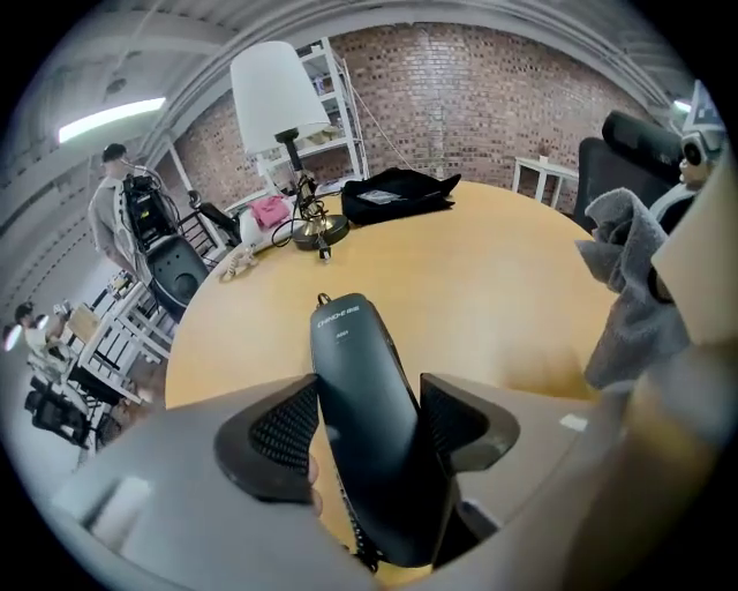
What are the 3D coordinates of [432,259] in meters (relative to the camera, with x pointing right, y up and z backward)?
(0.099, 0.050, -0.250)

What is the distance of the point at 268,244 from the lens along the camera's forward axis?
0.391 meters

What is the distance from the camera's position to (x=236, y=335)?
0.705 ft

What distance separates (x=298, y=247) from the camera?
35.7cm

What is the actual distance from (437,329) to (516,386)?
3.55 inches

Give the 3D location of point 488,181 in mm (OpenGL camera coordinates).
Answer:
(1554, 1423, -1741)

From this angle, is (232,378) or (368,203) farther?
(368,203)

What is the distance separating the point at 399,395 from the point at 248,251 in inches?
17.45

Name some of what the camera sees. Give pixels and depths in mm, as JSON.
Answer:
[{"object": "slim black plastic handset", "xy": [359, 387], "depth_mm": 85}]

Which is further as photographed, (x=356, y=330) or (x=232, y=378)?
(x=232, y=378)

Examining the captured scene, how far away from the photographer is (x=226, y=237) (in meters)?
2.832

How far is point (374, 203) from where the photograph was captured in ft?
1.405

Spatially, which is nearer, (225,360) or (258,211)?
(225,360)

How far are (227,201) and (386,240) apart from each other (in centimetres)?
357.7

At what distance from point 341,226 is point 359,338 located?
0.297m

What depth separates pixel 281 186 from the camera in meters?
2.030

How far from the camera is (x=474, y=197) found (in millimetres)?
416

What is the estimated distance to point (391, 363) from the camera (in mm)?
93
